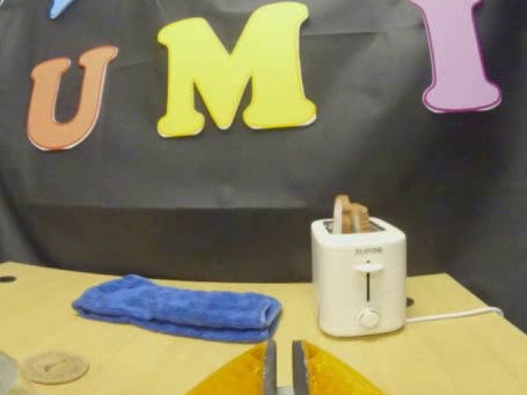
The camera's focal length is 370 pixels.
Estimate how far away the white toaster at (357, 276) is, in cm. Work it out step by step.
Physical size ≈ 12.9 cm
Opposite edges: (313, 278), (406, 274)
Apparent size = sqrt((406 - 313)^2 + (278 - 274)^2) = 93 px
Depth = focal length * physical size / apparent size = 370 * 12.9 / 93 = 51.3 cm
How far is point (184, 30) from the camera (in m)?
0.81
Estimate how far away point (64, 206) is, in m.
0.82
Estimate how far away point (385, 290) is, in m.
0.47
